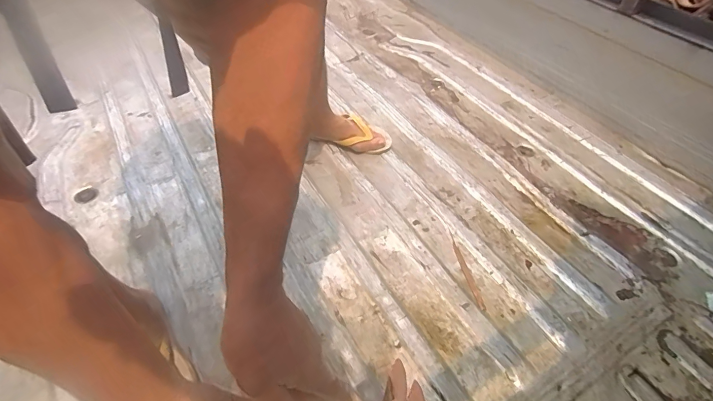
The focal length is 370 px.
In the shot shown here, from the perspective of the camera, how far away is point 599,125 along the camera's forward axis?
1.13 m

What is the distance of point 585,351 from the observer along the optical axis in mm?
671

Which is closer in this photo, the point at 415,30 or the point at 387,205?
the point at 387,205

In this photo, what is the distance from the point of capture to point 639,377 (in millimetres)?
648

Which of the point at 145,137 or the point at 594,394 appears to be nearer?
the point at 594,394

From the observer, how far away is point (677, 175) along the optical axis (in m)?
0.97

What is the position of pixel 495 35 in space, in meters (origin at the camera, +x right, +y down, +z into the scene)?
(0.506, -0.600, 1.367)

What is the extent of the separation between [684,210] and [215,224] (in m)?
1.09

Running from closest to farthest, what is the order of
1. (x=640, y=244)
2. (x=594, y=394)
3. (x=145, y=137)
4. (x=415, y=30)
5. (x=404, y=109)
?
(x=594, y=394) < (x=640, y=244) < (x=145, y=137) < (x=404, y=109) < (x=415, y=30)

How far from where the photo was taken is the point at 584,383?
637mm

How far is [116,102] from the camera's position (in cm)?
110.7

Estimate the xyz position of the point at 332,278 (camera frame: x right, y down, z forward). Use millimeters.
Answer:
(-49, 159, 767)

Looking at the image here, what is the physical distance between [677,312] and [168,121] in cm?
128.9

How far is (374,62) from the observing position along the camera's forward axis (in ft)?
4.37

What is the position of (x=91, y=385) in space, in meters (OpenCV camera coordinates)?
(-0.207, 0.144, 0.293)

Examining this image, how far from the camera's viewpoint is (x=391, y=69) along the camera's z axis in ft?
4.24

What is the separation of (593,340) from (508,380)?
191mm

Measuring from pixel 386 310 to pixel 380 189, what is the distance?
1.054ft

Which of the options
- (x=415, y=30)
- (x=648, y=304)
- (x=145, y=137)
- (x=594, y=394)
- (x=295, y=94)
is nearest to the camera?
(x=295, y=94)

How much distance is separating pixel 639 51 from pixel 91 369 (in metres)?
1.27

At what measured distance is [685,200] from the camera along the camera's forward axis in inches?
35.74

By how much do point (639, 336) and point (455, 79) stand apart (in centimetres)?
89.5

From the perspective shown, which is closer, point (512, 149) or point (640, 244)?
point (640, 244)
